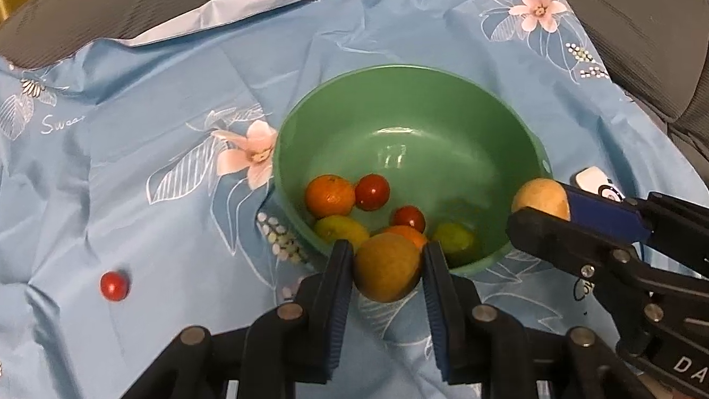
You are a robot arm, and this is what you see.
**Measuring x from the photo's centre, increasing to the right, is the blue cloth at 129,155's horizontal error negative or positive?**
Negative

**Suppose you skip the yellow fruit at 385,259 except when it is farther from the camera than the red tomato at 374,189. Do you skip the yellow fruit at 385,259?**
Yes

**Which way, right or left, is the correct direction to pan the camera to centre the blue cloth at 129,155?**
Left

